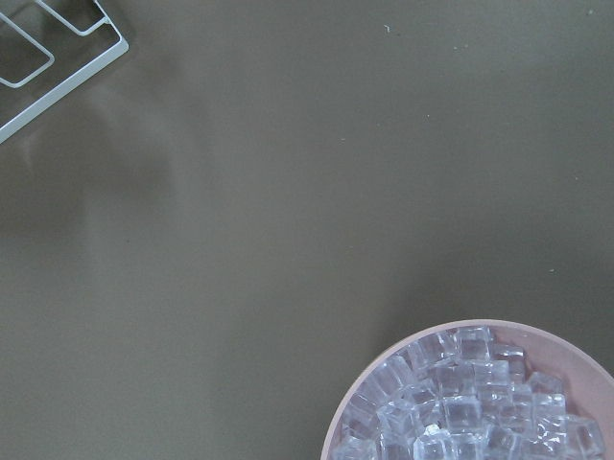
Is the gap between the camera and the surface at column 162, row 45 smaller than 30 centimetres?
No.
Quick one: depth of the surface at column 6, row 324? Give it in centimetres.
37.1
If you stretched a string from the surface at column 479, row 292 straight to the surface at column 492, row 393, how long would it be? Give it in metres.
0.091
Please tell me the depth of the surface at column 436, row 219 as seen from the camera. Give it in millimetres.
370
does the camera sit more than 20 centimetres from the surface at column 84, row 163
Yes.
